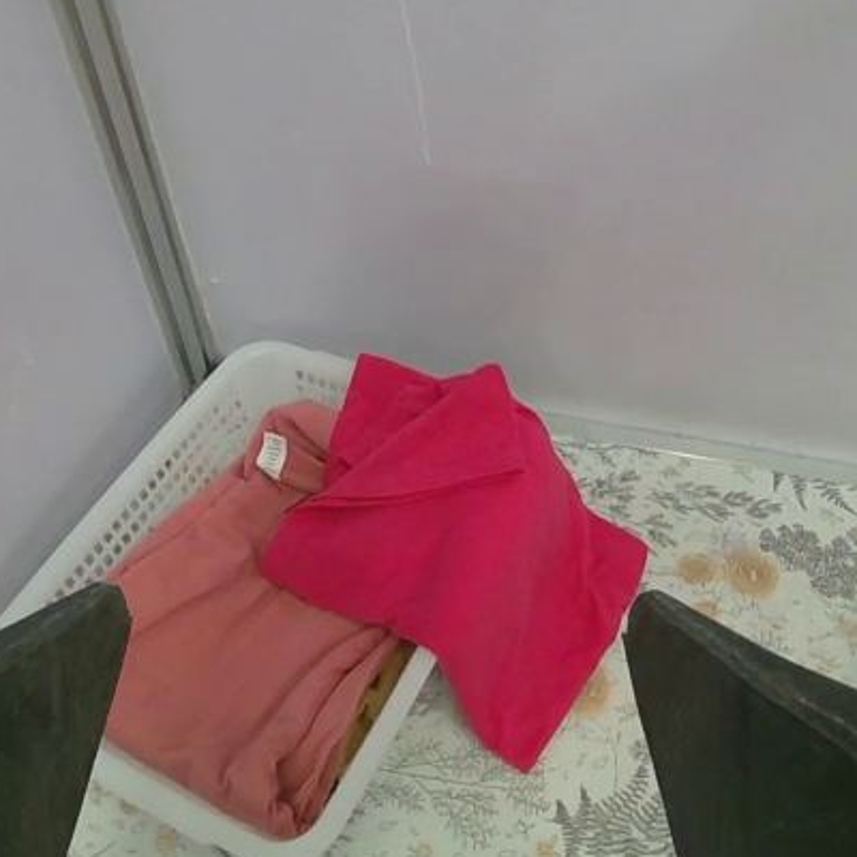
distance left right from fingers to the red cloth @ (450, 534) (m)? 0.047 m right
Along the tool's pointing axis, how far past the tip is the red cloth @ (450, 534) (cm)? 25.5 cm
